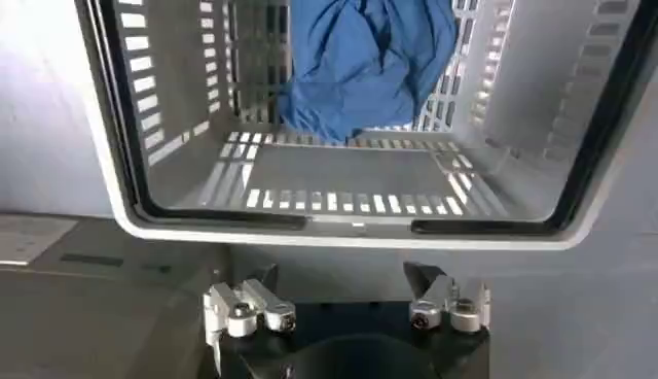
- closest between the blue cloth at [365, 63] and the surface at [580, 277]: the blue cloth at [365, 63]
